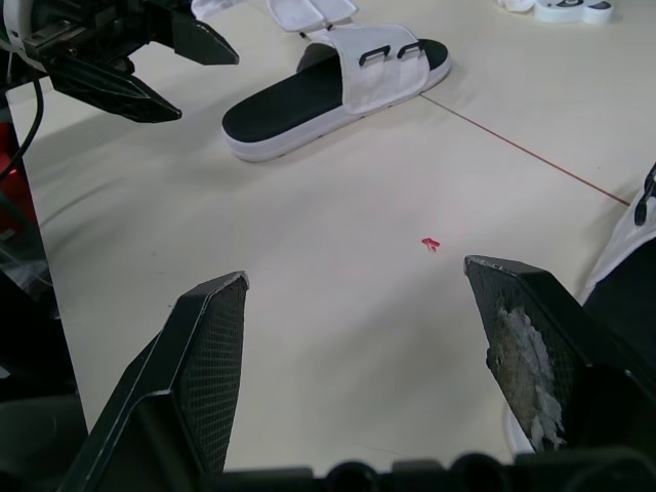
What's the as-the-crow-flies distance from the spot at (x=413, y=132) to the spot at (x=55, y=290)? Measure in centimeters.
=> 31.6 cm or so.
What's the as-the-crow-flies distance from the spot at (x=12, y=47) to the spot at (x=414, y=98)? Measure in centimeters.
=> 30.2 cm or so.
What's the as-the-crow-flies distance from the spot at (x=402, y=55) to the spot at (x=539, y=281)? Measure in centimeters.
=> 32.3 cm or so.
